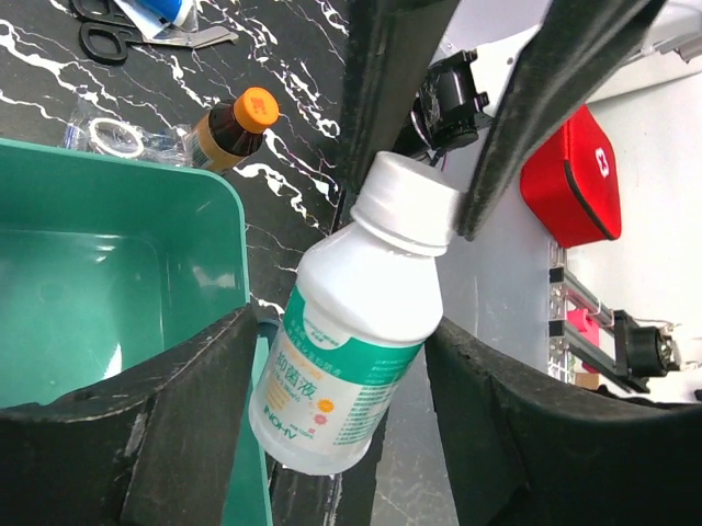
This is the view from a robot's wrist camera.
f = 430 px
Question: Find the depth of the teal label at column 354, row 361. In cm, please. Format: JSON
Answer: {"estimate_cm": 11.5}

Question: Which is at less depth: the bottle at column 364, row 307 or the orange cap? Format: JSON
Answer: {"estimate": "bottle"}

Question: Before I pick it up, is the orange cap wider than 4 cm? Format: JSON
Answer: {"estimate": false}

